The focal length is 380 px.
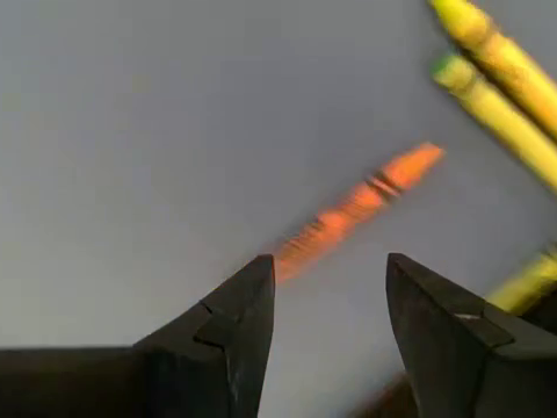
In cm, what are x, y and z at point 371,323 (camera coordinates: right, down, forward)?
(3.9, 4.7, 15.5)

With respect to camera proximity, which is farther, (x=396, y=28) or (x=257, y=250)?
(x=257, y=250)

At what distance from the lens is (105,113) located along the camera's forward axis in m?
0.118

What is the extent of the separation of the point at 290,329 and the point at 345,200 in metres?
0.062

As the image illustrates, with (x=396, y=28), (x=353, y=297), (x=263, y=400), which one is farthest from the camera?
(x=263, y=400)

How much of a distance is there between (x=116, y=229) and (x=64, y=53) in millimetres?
58

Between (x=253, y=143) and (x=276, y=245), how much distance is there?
0.127 feet

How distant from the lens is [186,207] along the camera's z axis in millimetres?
132

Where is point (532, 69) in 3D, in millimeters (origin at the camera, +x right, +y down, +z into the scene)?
(74, -41, 105)

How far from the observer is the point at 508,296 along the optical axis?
0.476ft

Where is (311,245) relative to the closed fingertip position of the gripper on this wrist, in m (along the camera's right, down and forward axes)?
(-0.005, -0.006, 0.027)

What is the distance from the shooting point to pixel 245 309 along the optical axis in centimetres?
7.1

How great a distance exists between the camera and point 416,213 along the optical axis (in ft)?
0.433

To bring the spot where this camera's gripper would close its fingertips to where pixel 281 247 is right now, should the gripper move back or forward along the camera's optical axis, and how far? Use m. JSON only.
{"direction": "forward", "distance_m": 0.030}

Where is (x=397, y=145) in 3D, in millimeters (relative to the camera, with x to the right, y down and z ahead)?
(39, -21, 121)

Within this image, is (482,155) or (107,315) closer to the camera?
(482,155)

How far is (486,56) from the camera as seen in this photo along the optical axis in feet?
0.343

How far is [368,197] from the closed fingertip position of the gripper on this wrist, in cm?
3.3

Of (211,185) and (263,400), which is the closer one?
(211,185)

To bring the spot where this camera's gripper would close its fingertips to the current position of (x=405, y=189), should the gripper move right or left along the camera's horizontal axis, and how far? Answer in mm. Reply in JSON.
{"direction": "right", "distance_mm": 27}

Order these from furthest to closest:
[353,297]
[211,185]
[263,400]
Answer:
[263,400] → [353,297] → [211,185]

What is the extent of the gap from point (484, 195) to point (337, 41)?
0.074m

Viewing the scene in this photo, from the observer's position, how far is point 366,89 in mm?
114

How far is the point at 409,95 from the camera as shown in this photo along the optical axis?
114 mm

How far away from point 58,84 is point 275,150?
0.067m

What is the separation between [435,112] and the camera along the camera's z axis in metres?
0.116

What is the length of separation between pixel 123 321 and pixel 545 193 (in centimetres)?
16.7
